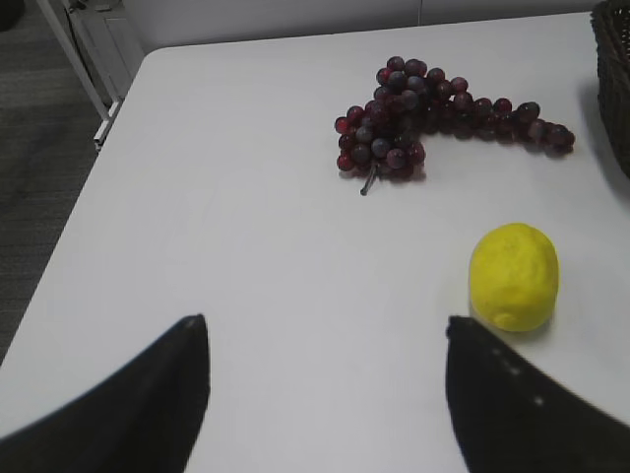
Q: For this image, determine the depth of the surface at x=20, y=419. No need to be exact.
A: Approx. 13 inches.
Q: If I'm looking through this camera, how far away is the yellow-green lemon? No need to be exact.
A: Approx. 12 inches.
